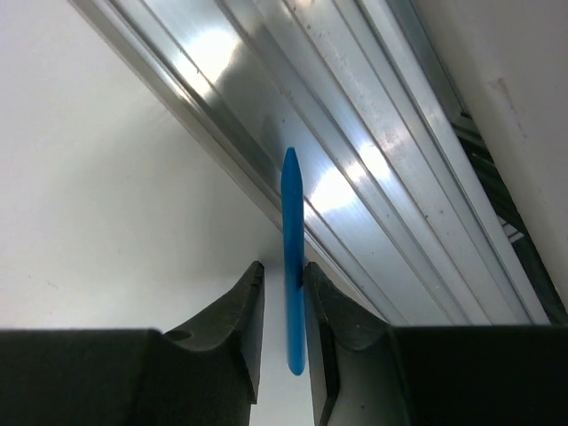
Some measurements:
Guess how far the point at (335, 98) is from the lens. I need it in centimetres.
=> Roughly 14.1 cm.
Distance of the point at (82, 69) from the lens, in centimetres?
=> It's about 11.2 cm away.
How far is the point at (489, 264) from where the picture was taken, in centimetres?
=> I'd say 22.0 cm.
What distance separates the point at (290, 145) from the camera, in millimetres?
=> The depth is 146 mm.
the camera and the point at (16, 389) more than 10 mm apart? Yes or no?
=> yes
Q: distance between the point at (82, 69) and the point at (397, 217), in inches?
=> Approximately 5.6 in.
